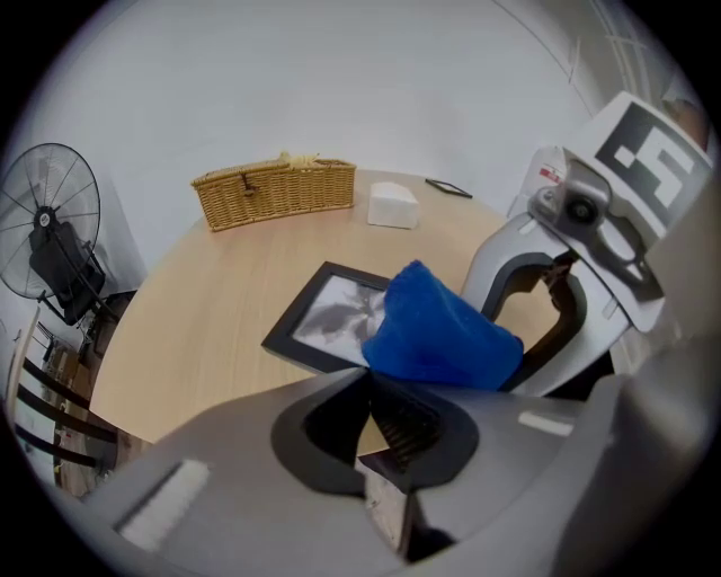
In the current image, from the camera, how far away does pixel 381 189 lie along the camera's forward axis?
290mm

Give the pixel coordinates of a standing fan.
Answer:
(52, 241)

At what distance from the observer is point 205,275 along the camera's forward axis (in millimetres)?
177

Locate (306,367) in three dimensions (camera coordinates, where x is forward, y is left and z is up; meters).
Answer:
(0.118, 0.042, -0.061)

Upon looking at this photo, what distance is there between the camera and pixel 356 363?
0.395ft

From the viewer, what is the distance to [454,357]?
0.200 ft

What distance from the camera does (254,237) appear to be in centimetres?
24.7

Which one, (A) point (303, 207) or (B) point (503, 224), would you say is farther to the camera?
(B) point (503, 224)

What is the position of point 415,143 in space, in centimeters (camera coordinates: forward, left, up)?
(71.4, -27.6, 76.4)

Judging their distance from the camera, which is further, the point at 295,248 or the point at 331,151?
the point at 331,151

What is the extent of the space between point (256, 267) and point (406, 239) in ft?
0.769

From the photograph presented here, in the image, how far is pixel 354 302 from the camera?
16.1 centimetres

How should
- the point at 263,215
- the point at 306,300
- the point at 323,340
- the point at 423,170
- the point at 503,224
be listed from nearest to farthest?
1. the point at 323,340
2. the point at 306,300
3. the point at 263,215
4. the point at 503,224
5. the point at 423,170

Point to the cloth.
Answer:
(437,331)

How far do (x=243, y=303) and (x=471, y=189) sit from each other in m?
1.328

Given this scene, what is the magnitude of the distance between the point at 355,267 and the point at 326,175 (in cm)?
21.5

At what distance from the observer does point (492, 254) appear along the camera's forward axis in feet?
0.294

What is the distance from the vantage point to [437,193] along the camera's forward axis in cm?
58.5

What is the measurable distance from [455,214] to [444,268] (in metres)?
0.299
